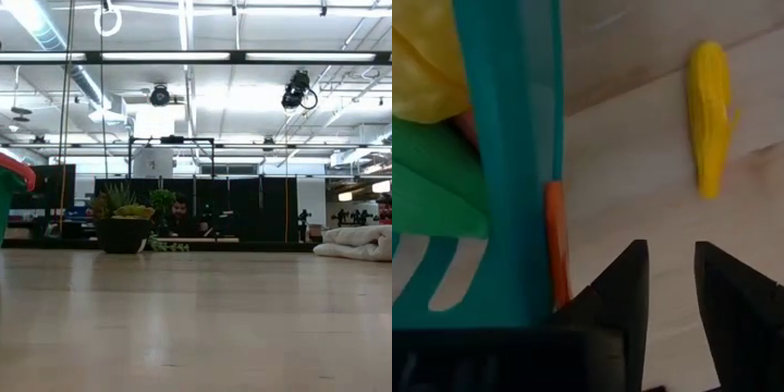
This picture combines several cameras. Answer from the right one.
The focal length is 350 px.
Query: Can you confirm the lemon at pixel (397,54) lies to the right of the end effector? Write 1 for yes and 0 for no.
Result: 0
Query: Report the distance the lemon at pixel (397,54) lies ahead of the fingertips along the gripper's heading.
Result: Around 0.018m
